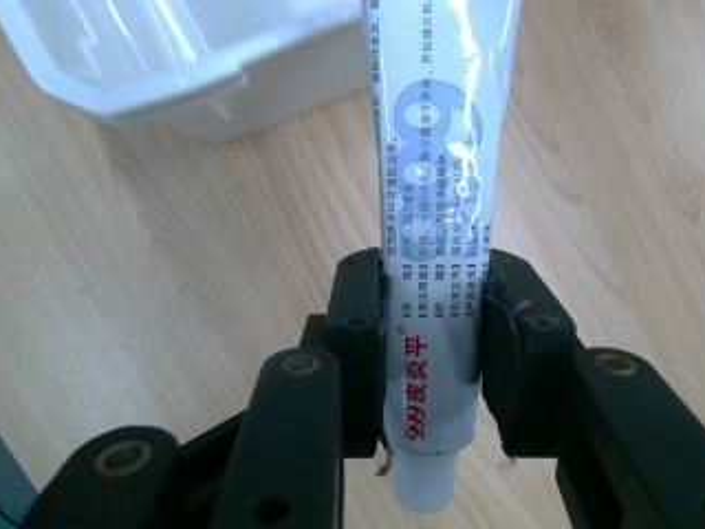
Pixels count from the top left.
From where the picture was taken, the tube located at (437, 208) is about 8.5 centimetres away.
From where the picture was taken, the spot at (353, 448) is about 8.2 centimetres away.
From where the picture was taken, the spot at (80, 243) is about 26.5 centimetres away.
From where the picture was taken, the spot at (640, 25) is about 26.2 centimetres away.
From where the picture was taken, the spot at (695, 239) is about 27.5 centimetres away.
